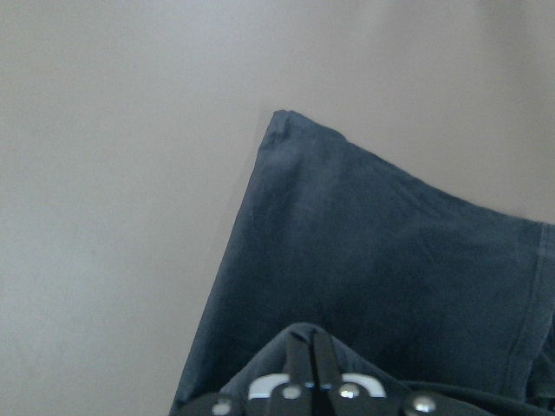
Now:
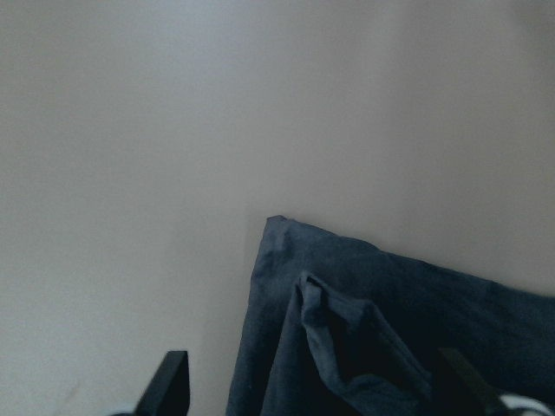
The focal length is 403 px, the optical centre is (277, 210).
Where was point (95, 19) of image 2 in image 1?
out of view
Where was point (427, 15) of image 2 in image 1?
out of view
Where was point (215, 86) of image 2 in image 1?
out of view
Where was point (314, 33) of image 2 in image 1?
out of view
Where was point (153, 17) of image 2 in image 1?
out of view
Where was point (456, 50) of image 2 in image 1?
out of view
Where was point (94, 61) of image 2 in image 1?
out of view
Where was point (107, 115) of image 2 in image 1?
out of view
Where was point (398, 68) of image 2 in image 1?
out of view
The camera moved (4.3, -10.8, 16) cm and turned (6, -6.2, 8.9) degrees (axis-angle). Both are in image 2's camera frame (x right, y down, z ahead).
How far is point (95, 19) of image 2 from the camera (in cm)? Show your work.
In image 1: out of view, so can't triangulate
Depth ≈ 34.4 cm
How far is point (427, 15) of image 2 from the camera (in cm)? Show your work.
In image 1: out of view, so can't triangulate
Depth ≈ 34.8 cm
